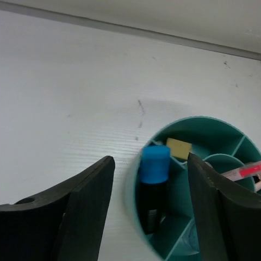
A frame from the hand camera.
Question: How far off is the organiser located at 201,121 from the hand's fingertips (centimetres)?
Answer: 9.9 centimeters

